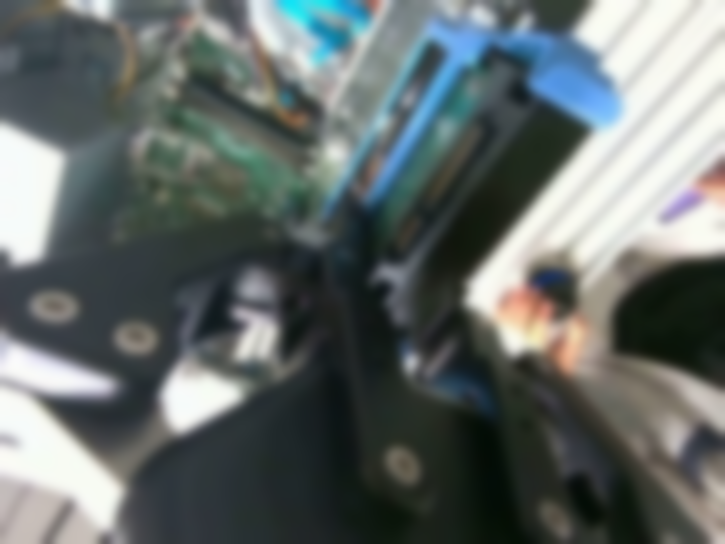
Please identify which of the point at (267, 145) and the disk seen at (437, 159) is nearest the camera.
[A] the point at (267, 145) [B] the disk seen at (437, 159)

B

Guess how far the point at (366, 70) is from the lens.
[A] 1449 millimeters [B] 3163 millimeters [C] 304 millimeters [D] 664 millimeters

C

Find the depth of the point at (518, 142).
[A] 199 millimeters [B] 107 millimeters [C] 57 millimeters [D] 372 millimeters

B

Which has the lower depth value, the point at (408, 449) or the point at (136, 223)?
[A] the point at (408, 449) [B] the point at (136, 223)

A

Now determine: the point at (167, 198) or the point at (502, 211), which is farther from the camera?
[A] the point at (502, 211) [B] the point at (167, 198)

B

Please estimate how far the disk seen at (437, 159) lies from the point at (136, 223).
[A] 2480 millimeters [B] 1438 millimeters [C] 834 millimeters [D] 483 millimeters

D

